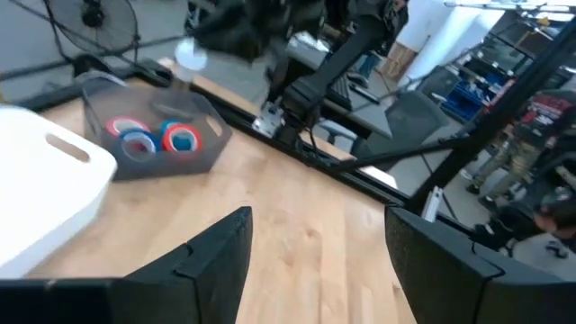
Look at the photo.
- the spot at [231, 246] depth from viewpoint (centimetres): 7.9
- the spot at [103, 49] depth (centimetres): 217.9
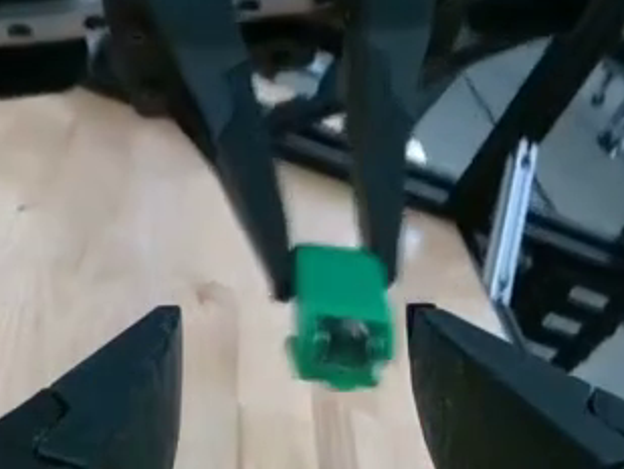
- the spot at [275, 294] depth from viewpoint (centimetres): 14.2
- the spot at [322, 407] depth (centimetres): 39.1
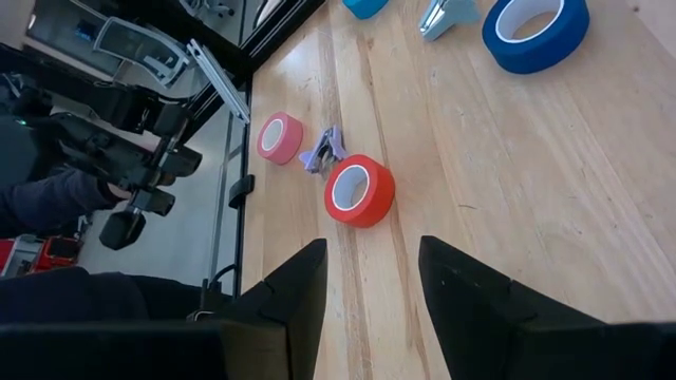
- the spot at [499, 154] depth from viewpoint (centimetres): 23.7
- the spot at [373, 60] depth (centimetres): 37.0
